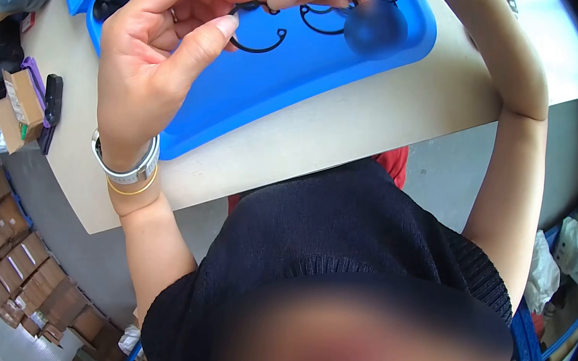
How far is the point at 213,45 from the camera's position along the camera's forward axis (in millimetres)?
99

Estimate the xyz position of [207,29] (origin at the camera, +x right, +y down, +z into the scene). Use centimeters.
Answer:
(-3.9, -7.9, 9.8)

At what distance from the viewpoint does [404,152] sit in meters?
0.420

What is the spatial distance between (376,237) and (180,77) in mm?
194

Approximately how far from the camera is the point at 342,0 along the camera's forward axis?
10.2 centimetres

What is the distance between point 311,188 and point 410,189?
0.966 meters

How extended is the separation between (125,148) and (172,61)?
66 millimetres

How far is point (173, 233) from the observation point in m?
0.272

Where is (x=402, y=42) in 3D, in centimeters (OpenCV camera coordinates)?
(11.9, -13.6, 18.3)

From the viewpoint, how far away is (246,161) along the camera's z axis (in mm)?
296

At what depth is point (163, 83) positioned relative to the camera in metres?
0.095

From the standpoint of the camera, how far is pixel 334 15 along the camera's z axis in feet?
0.645

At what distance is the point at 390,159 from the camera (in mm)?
422

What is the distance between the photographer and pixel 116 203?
0.245 meters

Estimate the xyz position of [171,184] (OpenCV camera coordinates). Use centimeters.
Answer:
(-18.3, 0.5, 33.3)

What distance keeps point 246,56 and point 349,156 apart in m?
0.162
